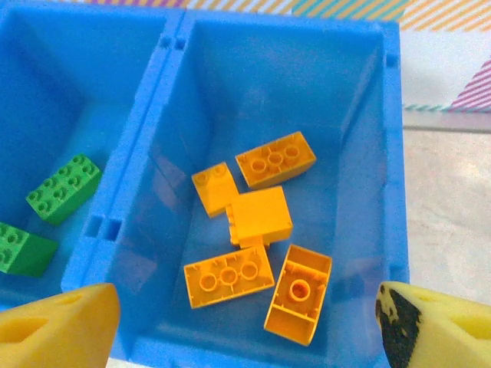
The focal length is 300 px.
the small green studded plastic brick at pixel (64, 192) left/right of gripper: Left.
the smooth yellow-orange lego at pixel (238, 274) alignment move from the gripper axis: Left by 0.005 m and down by 0.089 m.
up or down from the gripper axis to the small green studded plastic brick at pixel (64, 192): Down.
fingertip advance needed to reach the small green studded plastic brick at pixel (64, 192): 0.168 m.
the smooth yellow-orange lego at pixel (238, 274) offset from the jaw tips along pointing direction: 0.107 m.
